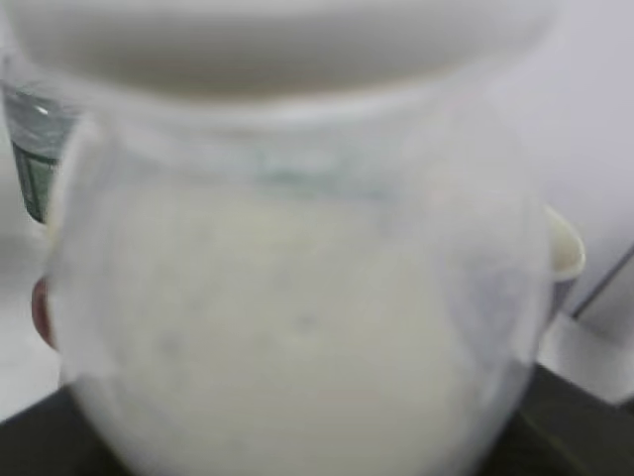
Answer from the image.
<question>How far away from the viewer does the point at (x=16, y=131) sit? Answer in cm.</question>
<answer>25.1 cm</answer>
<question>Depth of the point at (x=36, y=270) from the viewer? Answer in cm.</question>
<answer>28.7 cm</answer>
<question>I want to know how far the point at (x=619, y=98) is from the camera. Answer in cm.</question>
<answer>29.0 cm</answer>
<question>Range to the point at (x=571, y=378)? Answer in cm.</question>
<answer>33.0 cm</answer>
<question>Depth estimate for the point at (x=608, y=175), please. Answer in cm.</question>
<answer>31.3 cm</answer>
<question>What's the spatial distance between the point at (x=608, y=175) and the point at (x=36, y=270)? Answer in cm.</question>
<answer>35.6 cm</answer>
